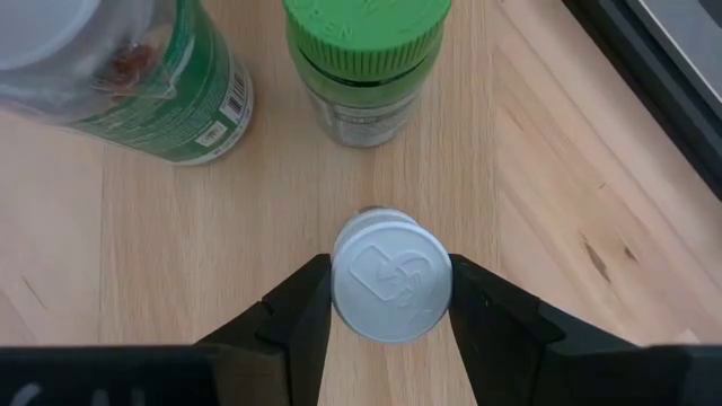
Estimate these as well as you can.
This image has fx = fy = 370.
Prompt: Is the small white-capped bottle @ x=392, y=277 located more distant from the camera compared to point x=628, y=73? Answer in JSON.
Response: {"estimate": false}

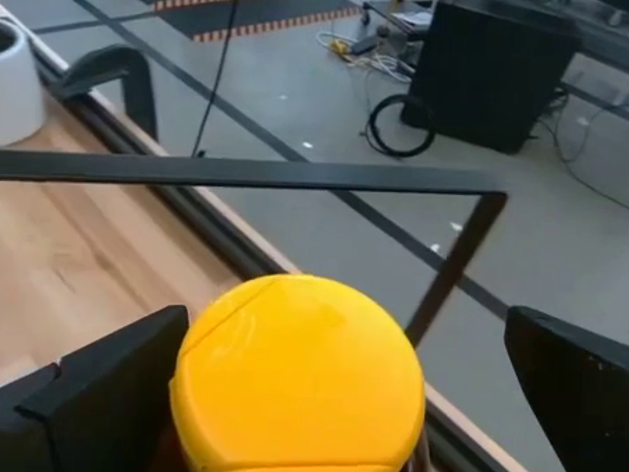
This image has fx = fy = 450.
Prompt: Is point x=586, y=158 located more distant from the camera compared to the yellow-capped amber bottle @ x=297, y=373? Answer in JSON.
Response: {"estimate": true}

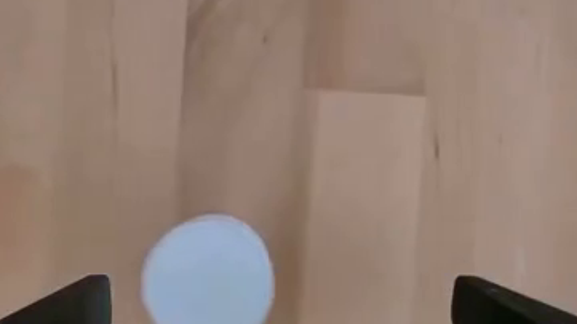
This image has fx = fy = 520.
Prompt: Is the white-capped bottle @ x=208, y=281 located more distant from the camera compared to point x=250, y=184? Answer in JSON.
Response: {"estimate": false}

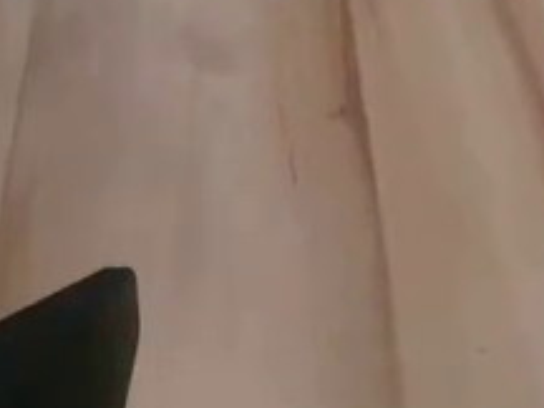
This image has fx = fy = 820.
Prompt: Is point x=326, y=96 located more distant from the camera compared to point x=96, y=311? Answer in JSON.
Response: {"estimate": true}

